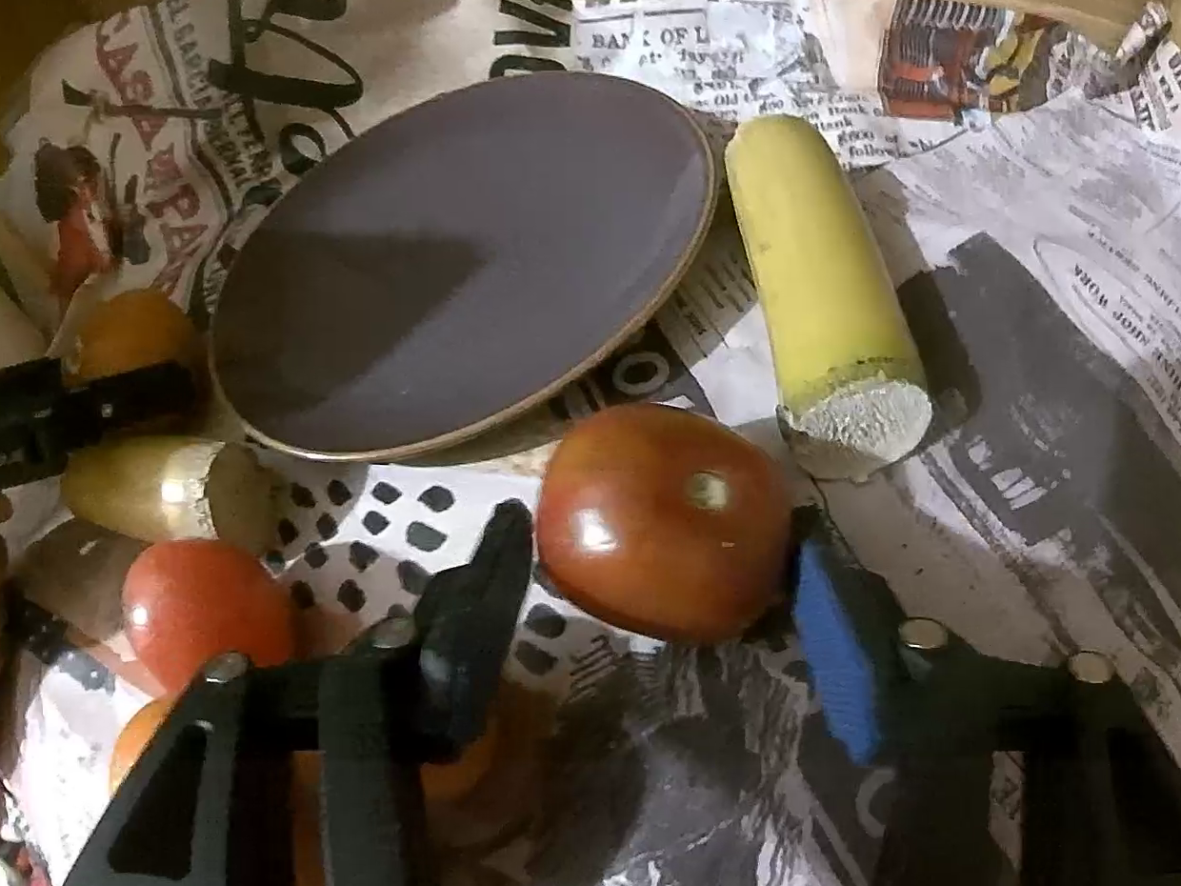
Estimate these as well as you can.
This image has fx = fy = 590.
In terms of distance from the viewer, the dark round plate at [503, 230] is, compared with the red tomato at [661, 513], farther.
the on-screen vertical direction for getting the red tomato at [661, 513] to the dark round plate at [503, 230] is up
